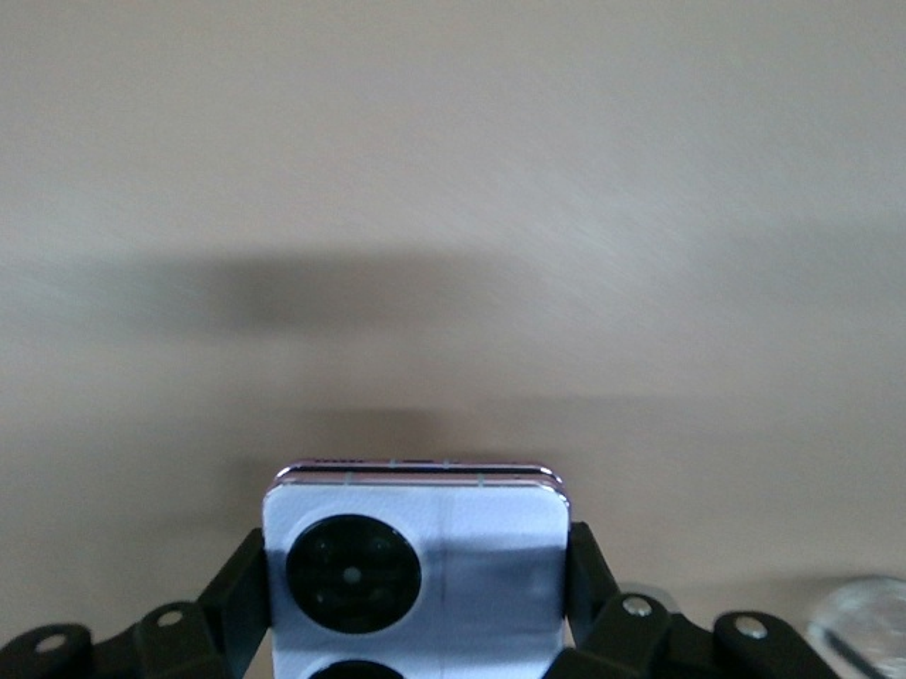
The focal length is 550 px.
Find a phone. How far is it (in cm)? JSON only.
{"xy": [416, 569], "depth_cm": 12.7}
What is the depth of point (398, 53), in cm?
19.9
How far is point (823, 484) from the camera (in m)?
0.22
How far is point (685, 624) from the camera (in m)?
0.11
